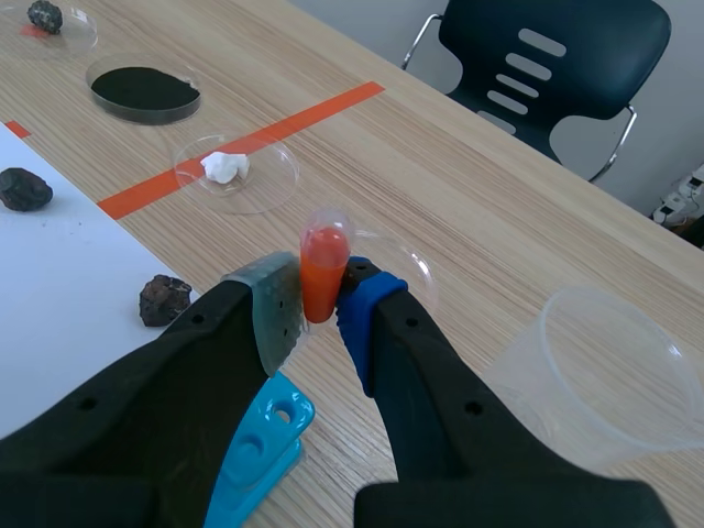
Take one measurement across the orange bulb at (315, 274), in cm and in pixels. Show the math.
Real span ≈ 1.1 cm
Edge pixels: (299, 274), (343, 274)
Span in the image = 343 - 299 = 44 px
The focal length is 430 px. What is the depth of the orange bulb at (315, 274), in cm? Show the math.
Distance from the camera = focal length * real span / span in the image = 430 * 1.1 / 44 = 10.8 cm
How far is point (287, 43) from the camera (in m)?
0.485
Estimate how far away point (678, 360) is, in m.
0.194
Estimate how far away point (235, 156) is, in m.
0.320
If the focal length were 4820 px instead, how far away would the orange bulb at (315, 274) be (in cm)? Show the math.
Distance from the camera = focal length * real span / span in the image = 4820 * 1.1 / 44 = 120.5 cm
